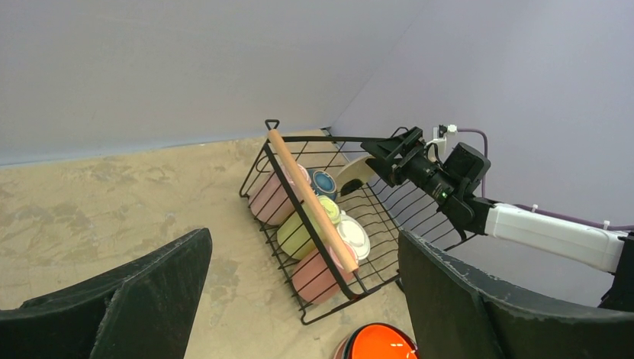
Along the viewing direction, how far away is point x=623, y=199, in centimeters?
~64.7 centimeters

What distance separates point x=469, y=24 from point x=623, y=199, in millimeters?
~491 millimeters

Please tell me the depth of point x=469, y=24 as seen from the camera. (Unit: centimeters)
~76.4 centimeters

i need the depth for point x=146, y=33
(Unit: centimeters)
~45.6 centimeters

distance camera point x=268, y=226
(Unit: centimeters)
~65.1 centimeters

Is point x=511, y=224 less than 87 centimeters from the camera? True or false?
True

